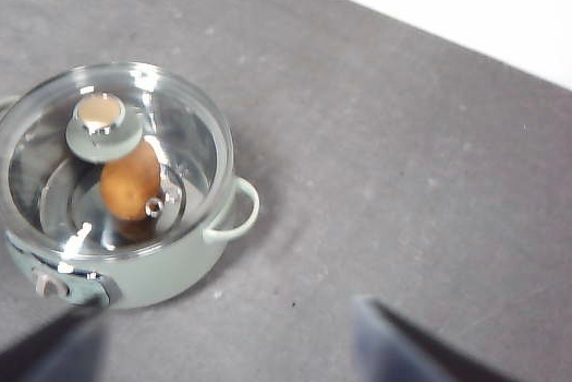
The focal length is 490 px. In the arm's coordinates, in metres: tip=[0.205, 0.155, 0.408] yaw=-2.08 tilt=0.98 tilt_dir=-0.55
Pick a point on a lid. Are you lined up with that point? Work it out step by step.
Lid: at (192, 135)
Going straight down, the gripper lands: below the image
Error right in the image ≈ -0.025 m
Error up in the image ≈ 0.320 m
Image right, in the arm's axes = (cos(yaw), sin(yaw)) = (cos(-2.08), sin(-2.08)) = (-0.487, -0.873)
Image up, in the arm's axes = (-sin(yaw), cos(yaw)) = (0.873, -0.487)
Move = error right × image right + error up × image up = -0.025 × (-0.487, -0.873) + 0.320 × (0.873, -0.487) = (0.292, -0.134) m
Target = tip + move = (0.205, 0.155) + (0.292, -0.134) = (0.497, 0.021) m
Length of the move = √(0.292² + (-0.134)²) = 0.321 m
Lined up (within 0.02 m)? 0.321 ≥ 0.02, so no
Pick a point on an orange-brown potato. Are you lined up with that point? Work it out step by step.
Orange-brown potato: at (131, 183)
Going straight down, the gripper lands: below the image
Error right in the image ≈ -0.084 m
Error up in the image ≈ 0.252 m
Image right, in the arm's axes = (cos(yaw), sin(yaw)) = (cos(-2.08), sin(-2.08)) = (-0.487, -0.873)
Image up, in the arm's axes = (-sin(yaw), cos(yaw)) = (0.873, -0.487)
Move = error right × image right + error up × image up = -0.084 × (-0.487, -0.873) + 0.252 × (0.873, -0.487) = (0.261, -0.049) m
Target = tip + move = (0.205, 0.155) + (0.261, -0.049) = (0.466, 0.106) m
Length of the move = √(0.261² + (-0.049)²) = 0.266 m
Lined up (within 0.02 m)? 0.266 ≥ 0.02, so no
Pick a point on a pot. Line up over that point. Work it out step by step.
Pot: at (159, 278)
Going straight down, the gripper lands: below the image
Error right in the image ≈ -0.049 m
Error up in the image ≈ 0.161 m
Image right, in the arm's axes = (cos(yaw), sin(yaw)) = (cos(-2.08), sin(-2.08)) = (-0.487, -0.873)
Image up, in the arm's axes = (-sin(yaw), cos(yaw)) = (0.873, -0.487)
Move = error right × image right + error up × image up = -0.049 × (-0.487, -0.873) + 0.161 × (0.873, -0.487) = (0.164, -0.036) m
Target = tip + move = (0.205, 0.155) + (0.164, -0.036) = (0.369, 0.119) m
Length of the move = √(0.164² + (-0.036)²) = 0.168 m
Lined up already (within 0.02 m)? 0.168 ≥ 0.02, so no
